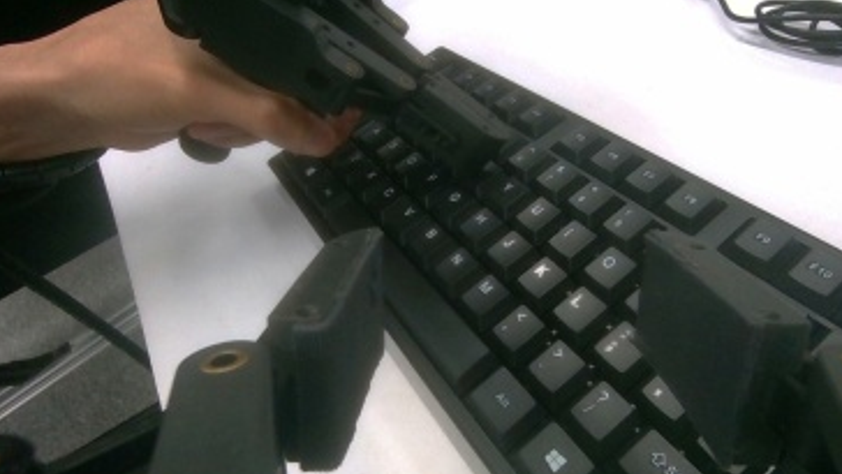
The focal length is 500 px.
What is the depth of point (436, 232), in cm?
20.9
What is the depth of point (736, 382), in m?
0.07
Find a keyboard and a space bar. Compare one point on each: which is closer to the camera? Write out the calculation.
Keyboard: pixel (516, 246), depth: about 19.2 cm
Space bar: pixel (461, 357), depth: about 17.0 cm
Depths: 17.0 < 19.2
Closer to the camera: space bar
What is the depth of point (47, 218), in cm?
112.7
